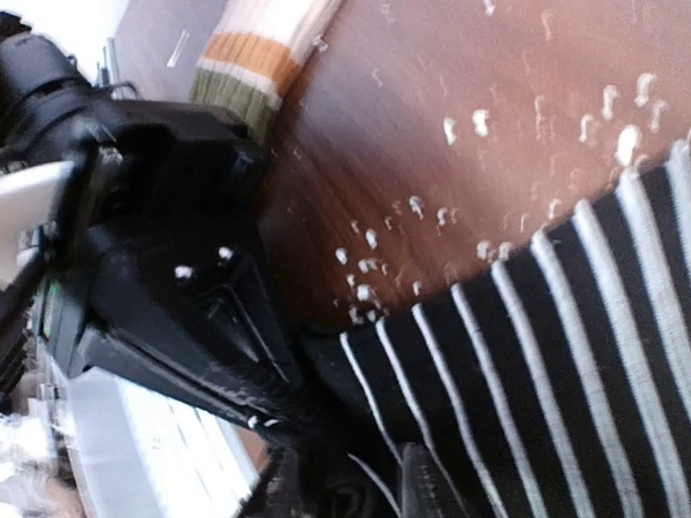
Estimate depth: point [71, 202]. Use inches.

3.4

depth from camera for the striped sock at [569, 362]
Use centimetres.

7.6

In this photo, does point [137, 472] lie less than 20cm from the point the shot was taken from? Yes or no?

No

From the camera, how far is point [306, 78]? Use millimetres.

144

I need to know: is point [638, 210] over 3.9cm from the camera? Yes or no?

Yes

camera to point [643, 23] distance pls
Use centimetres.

6.5

